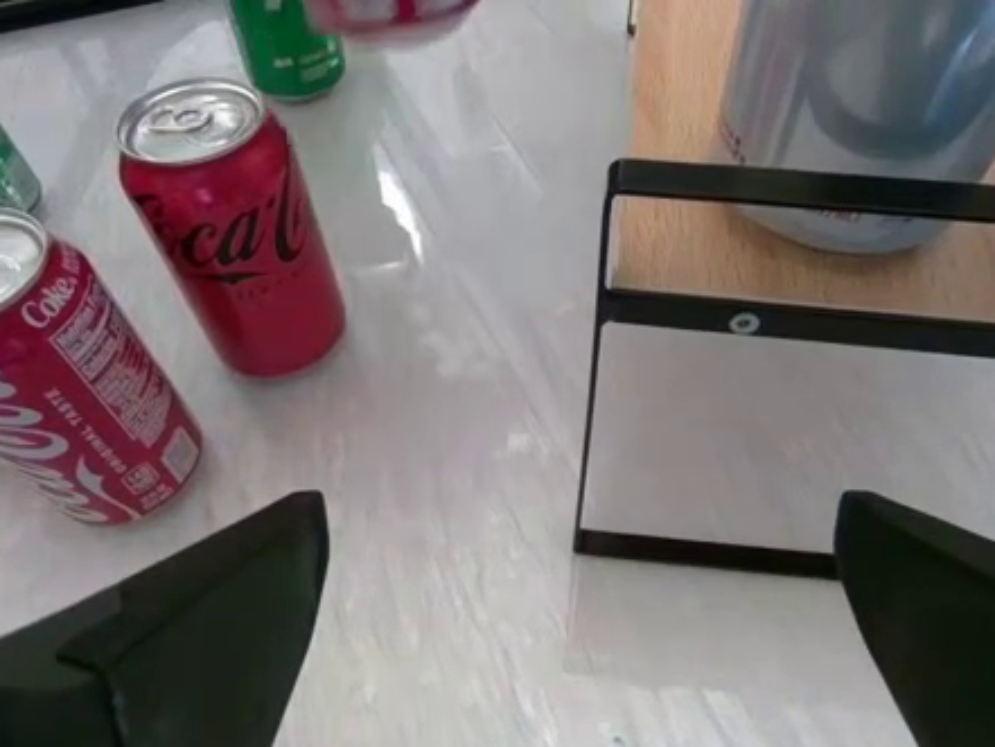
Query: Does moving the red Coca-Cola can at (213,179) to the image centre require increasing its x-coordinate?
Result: yes
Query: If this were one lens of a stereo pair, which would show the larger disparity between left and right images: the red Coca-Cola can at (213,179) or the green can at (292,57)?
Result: the red Coca-Cola can
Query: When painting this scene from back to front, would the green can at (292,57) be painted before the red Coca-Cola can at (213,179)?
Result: yes
